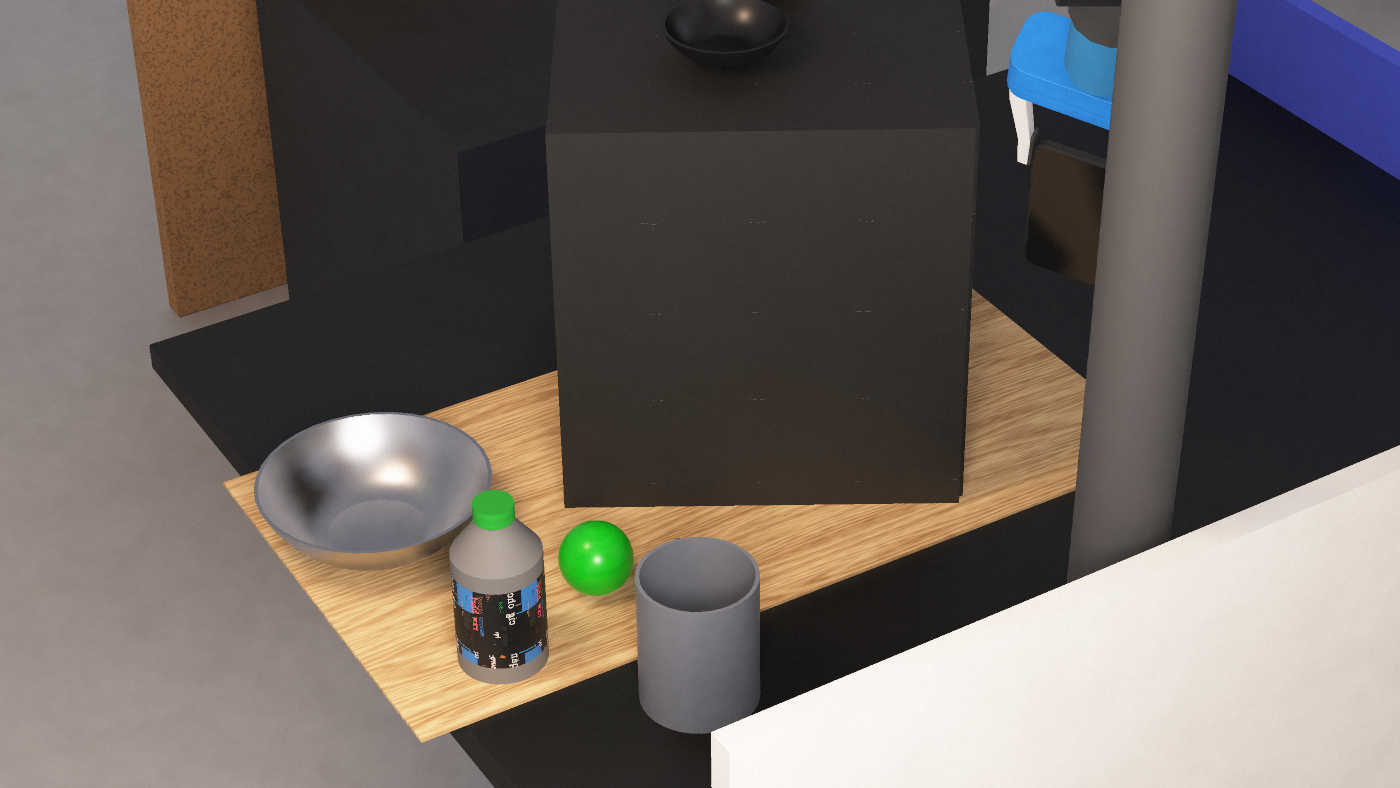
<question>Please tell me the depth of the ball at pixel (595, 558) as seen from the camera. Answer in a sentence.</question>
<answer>Measured from the camera, the ball at pixel (595, 558) is 2.2 meters away.</answer>
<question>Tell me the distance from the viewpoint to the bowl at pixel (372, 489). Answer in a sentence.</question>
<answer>From where the picture was taken, the bowl at pixel (372, 489) is about 2.3 meters away.</answer>
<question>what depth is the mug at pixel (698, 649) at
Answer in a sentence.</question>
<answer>The mug at pixel (698, 649) is at a depth of 2.0 meters.</answer>
